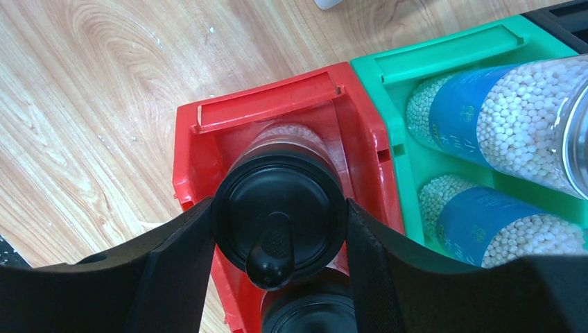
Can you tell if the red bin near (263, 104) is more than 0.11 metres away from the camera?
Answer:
yep
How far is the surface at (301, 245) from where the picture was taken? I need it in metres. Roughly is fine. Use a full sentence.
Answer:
Seen from the camera, the surface at (301, 245) lies at a depth of 0.13 metres.
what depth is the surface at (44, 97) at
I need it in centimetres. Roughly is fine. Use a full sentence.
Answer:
The surface at (44, 97) appears at a camera distance of 22 centimetres.
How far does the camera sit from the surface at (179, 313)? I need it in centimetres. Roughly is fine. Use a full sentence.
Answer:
Seen from the camera, the surface at (179, 313) lies at a depth of 10 centimetres.
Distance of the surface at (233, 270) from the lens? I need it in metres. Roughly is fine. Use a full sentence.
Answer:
Looking through the camera, the surface at (233, 270) is about 0.19 metres away.
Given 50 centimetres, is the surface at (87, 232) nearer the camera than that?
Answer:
yep
